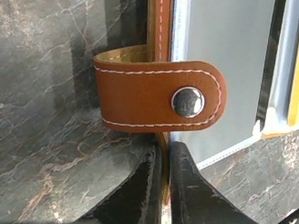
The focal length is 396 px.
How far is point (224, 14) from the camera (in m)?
0.139
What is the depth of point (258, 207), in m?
0.231
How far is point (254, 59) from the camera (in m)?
0.158
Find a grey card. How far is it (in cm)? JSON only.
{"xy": [229, 11], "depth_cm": 13.9}
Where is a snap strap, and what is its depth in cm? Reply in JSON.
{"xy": [161, 97], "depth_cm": 12.0}
